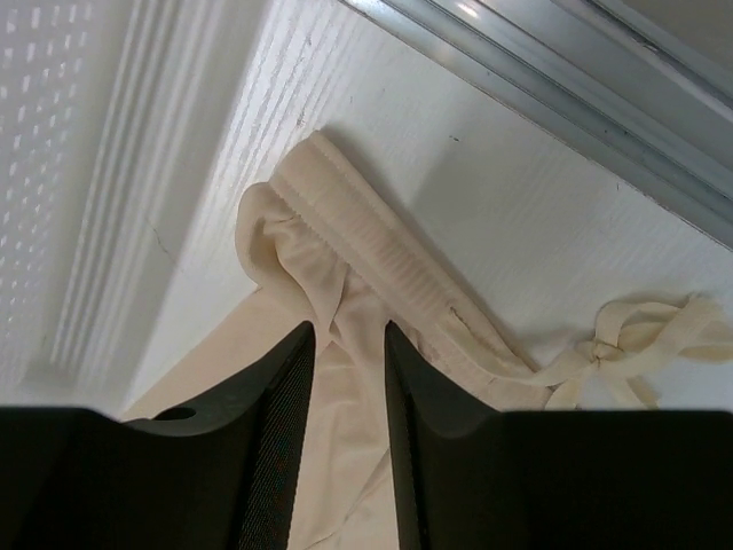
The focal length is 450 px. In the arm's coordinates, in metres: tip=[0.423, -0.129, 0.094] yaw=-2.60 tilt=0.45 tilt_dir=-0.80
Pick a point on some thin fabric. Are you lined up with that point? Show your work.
Thin fabric: at (332, 258)
Going straight down, the gripper lands at: (368, 256)
Error right in the picture ≈ -0.016 m
Error up in the picture ≈ 0.001 m
Picture right, in the arm's axes = (cos(yaw), sin(yaw)) = (cos(-2.60), sin(-2.60)) = (-0.857, -0.516)
Picture up, in the arm's axes = (-sin(yaw), cos(yaw)) = (0.516, -0.857)
Move = error right · picture right + error up · picture up = -0.016 · (-0.857, -0.516) + 0.001 · (0.516, -0.857) = (0.014, 0.007) m
Goal = tip + move = (0.423, -0.129) + (0.014, 0.007) = (0.437, -0.122) m
Distance to move = √(0.014² + 0.007²) = 0.016 m
Lined up (within 0.02 m)? 0.016 < 0.02, so yes
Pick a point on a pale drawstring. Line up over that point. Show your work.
Pale drawstring: at (639, 337)
Going straight down, the gripper lands at: (368, 256)
Error right in the picture ≈ 0.135 m
Error up in the picture ≈ -0.039 m
Picture right, in the arm's axes = (cos(yaw), sin(yaw)) = (cos(-2.60), sin(-2.60)) = (-0.857, -0.516)
Picture up, in the arm's axes = (-sin(yaw), cos(yaw)) = (0.516, -0.857)
Move = error right · picture right + error up · picture up = 0.135 · (-0.857, -0.516) + (-0.039) · (0.516, -0.857) = (-0.136, -0.036) m
Goal = tip + move = (0.423, -0.129) + (-0.136, -0.036) = (0.287, -0.165) m
Distance to move = √((-0.136)² + (-0.036)²) = 0.141 m
Lined up before moving (within 0.02 m)? 0.141 ≥ 0.02, so no
